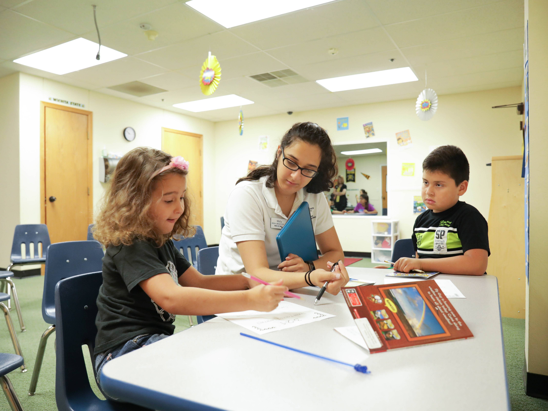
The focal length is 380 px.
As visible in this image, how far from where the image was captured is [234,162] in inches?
303

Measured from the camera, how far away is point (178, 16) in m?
3.37

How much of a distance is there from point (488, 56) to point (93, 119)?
536cm

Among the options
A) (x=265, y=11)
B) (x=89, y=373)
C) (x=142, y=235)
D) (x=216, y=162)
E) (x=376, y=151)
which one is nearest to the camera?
(x=142, y=235)

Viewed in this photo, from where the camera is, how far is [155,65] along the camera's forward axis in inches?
181

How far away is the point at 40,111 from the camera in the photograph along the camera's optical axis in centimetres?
504

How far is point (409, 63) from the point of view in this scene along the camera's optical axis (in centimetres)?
455

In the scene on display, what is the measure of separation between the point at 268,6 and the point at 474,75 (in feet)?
10.5

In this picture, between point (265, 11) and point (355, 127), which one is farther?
point (355, 127)

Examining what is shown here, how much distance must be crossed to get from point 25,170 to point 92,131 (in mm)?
1122

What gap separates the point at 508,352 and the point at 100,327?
2527 mm

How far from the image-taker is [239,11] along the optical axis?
3340mm

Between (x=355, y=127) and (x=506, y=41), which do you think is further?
(x=355, y=127)

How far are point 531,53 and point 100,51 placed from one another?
4087mm

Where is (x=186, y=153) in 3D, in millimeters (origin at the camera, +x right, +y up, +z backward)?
(-1685, 998, -7281)

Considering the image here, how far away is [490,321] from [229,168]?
23.1 ft

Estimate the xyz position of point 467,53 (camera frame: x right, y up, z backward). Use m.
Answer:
(2.18, 1.71, -4.24)

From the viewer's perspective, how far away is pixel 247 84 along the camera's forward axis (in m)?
5.39

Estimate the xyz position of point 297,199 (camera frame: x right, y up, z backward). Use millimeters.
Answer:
(99, 25, -1606)

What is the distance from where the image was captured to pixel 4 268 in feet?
16.9

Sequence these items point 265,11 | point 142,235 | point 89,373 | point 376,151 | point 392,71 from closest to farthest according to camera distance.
point 142,235
point 89,373
point 265,11
point 392,71
point 376,151

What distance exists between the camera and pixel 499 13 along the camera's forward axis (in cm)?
332
